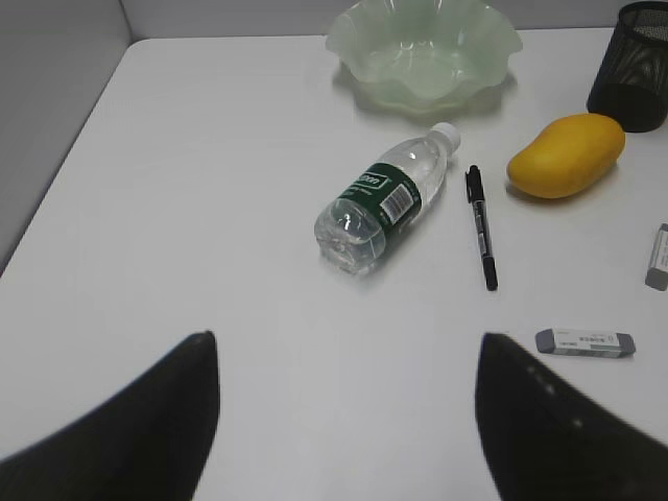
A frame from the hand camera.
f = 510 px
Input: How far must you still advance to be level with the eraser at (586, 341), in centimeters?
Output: 21.7 cm
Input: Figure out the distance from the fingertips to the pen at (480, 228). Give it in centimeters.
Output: 34.8 cm
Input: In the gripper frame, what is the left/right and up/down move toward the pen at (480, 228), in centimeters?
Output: right by 12.1 cm, down by 8.0 cm
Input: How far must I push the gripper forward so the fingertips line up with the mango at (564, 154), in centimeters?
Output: 33.8 cm
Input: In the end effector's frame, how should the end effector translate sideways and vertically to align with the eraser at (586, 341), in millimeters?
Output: right by 175 mm, down by 129 mm
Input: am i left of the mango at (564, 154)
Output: yes
